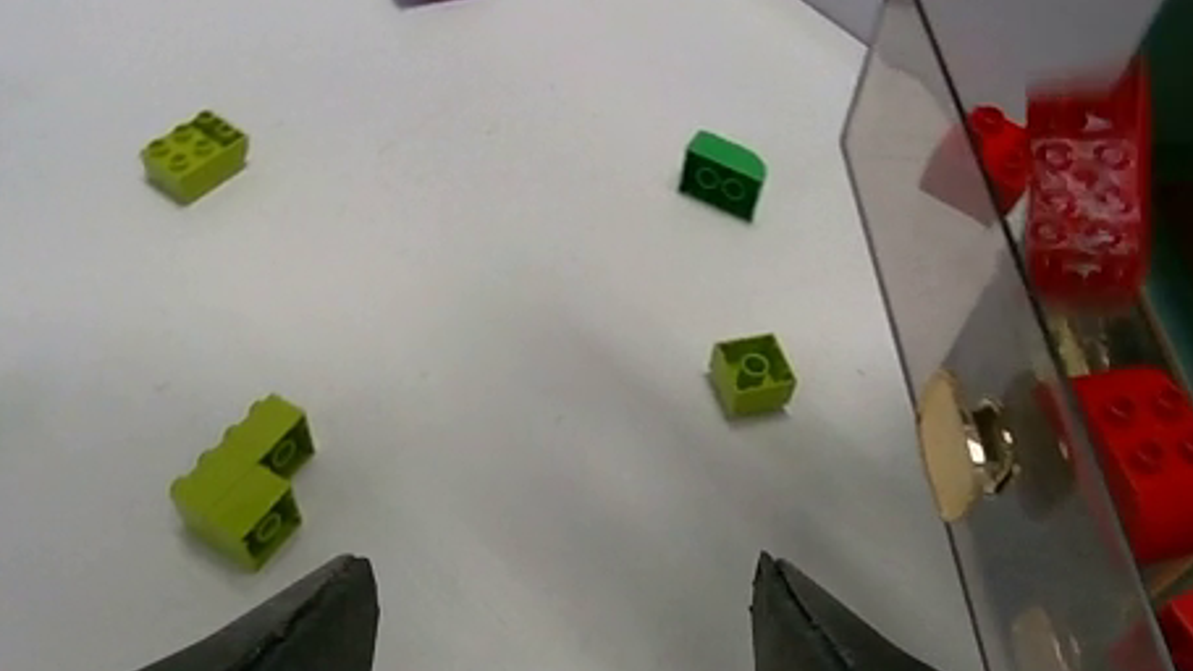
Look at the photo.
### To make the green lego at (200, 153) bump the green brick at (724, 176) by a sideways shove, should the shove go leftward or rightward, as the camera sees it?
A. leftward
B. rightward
B

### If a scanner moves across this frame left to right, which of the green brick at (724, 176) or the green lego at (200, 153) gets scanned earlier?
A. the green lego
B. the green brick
A

